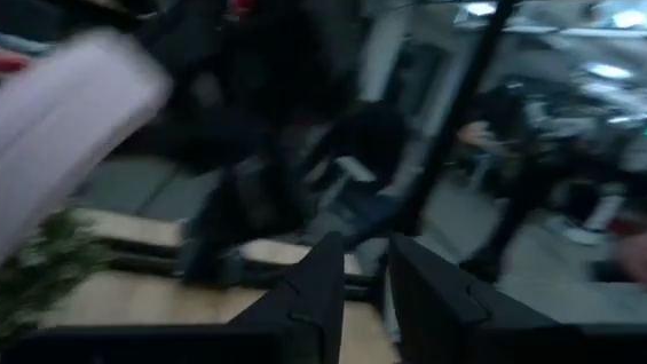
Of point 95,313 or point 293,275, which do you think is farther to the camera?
point 95,313

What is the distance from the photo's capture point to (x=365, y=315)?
77.9 cm

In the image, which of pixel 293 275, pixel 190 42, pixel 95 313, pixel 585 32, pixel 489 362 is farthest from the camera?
pixel 585 32

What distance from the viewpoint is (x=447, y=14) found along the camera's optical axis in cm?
482.2

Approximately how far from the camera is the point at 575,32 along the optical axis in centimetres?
406.8

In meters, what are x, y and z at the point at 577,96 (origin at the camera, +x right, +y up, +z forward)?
(2.948, 0.988, 4.197)

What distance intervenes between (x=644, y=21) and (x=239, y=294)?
4939 millimetres

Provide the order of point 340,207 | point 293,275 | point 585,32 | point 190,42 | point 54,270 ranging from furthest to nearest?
point 585,32
point 340,207
point 54,270
point 190,42
point 293,275

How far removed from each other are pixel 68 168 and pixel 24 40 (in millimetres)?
2662

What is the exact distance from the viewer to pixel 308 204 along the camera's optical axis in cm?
23.8

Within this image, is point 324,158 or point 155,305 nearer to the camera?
point 155,305

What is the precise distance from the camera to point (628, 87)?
398.8 cm

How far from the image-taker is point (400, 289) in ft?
0.296

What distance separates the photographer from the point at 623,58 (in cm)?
398.8

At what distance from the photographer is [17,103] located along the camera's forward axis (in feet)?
0.325

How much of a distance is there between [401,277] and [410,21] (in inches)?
215.91

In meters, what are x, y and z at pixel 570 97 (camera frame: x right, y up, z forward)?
(2.883, 0.980, 4.223)

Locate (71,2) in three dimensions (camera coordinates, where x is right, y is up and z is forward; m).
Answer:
(-2.619, 1.863, 3.923)

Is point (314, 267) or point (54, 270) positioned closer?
point (314, 267)

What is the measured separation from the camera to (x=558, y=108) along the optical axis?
168.88 inches

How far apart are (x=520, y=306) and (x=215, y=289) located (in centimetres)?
71.5

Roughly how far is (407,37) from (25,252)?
17.301ft

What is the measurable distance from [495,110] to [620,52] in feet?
4.530
